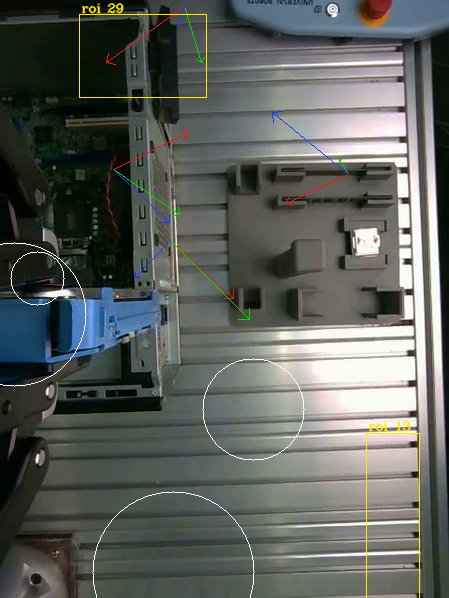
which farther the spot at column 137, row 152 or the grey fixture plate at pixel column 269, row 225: grey fixture plate at pixel column 269, row 225
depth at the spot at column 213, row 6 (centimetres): 47.5
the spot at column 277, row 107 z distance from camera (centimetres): 47.9
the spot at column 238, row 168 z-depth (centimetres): 43.3
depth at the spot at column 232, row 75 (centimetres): 47.8
